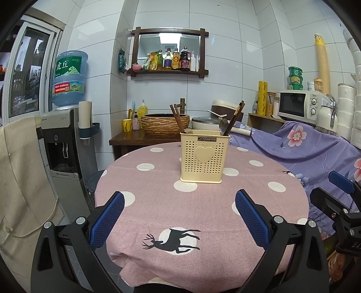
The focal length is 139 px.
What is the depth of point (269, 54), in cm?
102.7
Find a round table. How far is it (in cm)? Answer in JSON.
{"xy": [158, 202], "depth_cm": 33.5}
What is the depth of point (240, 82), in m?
1.264
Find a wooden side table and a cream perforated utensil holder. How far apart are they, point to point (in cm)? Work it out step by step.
Wooden side table: at (131, 138), depth ≈ 92.5 cm
Cream perforated utensil holder: at (203, 157), depth ≈ 40.2 cm
Offset in the image plane ≈ 42.5 cm
Depth offset = 92.5 - 40.2 = 52.3 cm
Total distance = √(offset in the image plane² + depth offset²) = √(42.5² + 52.3²) = 67.4 cm
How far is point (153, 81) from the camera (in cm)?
121.0
